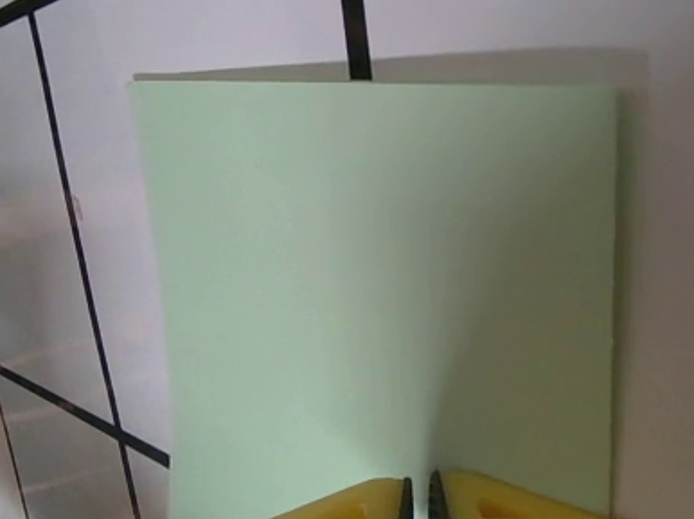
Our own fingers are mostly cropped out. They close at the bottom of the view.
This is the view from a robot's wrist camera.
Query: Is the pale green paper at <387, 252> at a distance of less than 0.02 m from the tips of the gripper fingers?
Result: no
